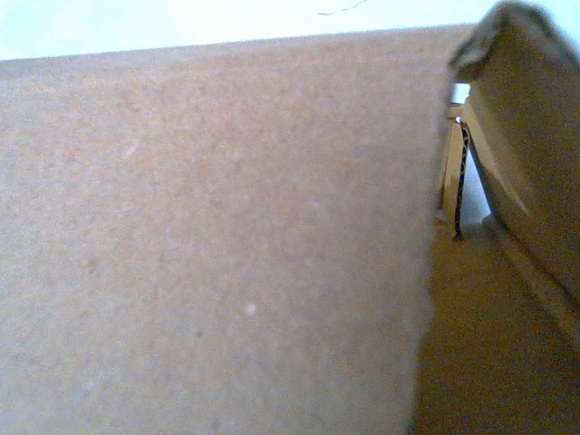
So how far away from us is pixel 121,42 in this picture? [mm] Maybe 325 millimeters.
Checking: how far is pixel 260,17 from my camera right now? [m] Close to 0.277 meters.
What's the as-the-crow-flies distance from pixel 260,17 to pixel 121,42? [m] Somewhere around 0.140 meters.
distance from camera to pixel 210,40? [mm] Approximately 287 millimeters.
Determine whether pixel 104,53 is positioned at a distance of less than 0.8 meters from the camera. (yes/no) Yes.
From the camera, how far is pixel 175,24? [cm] Maybe 30.8 centimeters.
